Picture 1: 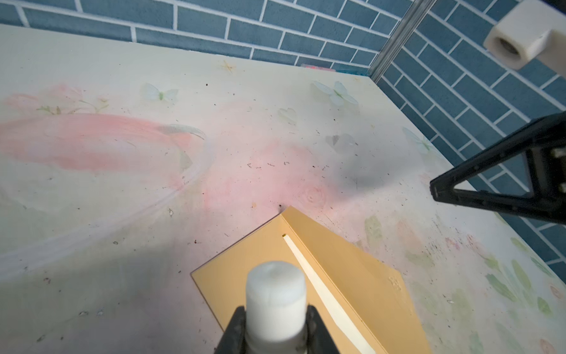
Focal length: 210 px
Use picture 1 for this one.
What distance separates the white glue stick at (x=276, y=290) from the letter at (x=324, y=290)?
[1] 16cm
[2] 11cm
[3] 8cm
1
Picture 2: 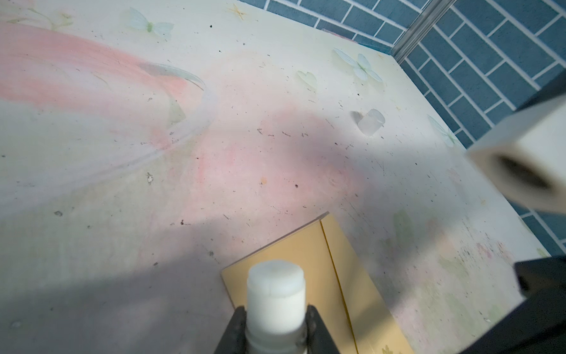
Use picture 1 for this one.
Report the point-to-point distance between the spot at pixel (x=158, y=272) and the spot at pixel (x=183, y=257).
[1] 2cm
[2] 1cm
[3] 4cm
1
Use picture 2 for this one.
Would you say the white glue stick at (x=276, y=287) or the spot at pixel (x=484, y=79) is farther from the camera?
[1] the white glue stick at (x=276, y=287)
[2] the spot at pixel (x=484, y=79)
2
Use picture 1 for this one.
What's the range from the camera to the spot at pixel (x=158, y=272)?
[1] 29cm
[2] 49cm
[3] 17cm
3
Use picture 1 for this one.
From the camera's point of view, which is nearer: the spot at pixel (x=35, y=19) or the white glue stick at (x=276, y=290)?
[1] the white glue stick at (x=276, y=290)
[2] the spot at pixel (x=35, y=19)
1
